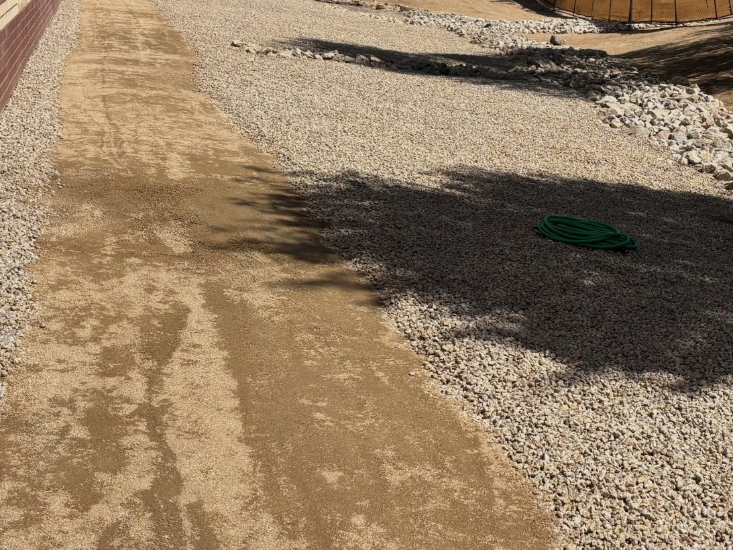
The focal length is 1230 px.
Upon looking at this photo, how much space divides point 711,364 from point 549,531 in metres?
2.31

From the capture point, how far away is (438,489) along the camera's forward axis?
5.38 meters

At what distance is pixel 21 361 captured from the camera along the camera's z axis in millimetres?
6181

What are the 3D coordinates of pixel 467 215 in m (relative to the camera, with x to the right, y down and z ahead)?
(0.83, -0.49, 10.05)

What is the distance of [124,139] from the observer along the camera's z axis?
11.2 meters

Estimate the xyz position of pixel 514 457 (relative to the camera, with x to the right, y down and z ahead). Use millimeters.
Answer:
(690, 852, 5711)

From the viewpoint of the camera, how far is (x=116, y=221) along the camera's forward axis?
28.5 feet

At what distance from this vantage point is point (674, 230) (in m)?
10.6

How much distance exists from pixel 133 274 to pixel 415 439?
255 cm

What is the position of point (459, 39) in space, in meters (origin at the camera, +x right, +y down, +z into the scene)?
(2.25, -5.66, 29.41)

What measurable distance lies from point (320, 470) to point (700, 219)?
6992 millimetres

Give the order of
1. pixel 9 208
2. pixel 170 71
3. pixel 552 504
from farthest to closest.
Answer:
pixel 170 71, pixel 9 208, pixel 552 504

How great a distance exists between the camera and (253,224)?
902 centimetres

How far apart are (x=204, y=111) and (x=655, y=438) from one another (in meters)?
8.44

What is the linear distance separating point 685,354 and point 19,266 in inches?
155

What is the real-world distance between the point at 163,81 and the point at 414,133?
3.34 meters

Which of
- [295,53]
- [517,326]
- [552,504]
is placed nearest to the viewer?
[552,504]

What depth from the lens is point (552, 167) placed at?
12.9 metres

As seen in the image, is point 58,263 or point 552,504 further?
point 58,263

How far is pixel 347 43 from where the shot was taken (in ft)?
78.8

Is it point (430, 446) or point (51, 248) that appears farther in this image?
point (51, 248)

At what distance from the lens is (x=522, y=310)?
25.2 ft

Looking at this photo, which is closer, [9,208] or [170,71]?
[9,208]
